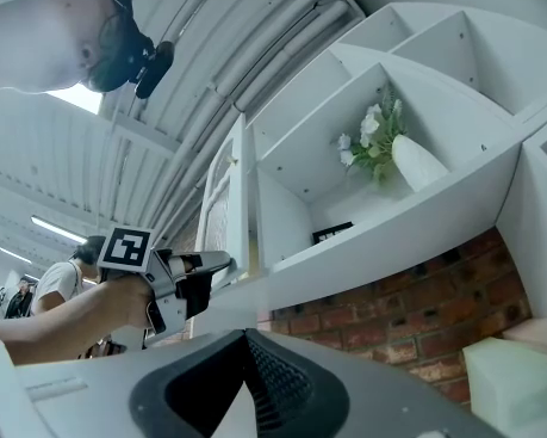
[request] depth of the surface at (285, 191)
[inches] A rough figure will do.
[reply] 21 inches.
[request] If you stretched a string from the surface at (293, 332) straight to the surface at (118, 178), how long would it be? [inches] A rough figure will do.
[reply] 98 inches.
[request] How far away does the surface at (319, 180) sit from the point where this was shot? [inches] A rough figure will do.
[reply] 22 inches.
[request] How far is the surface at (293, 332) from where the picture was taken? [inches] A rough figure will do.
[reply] 20 inches.
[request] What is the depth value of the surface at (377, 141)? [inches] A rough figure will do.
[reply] 14 inches.
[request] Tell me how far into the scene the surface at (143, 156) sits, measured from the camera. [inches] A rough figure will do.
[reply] 65 inches.
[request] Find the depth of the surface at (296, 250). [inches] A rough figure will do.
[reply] 16 inches.
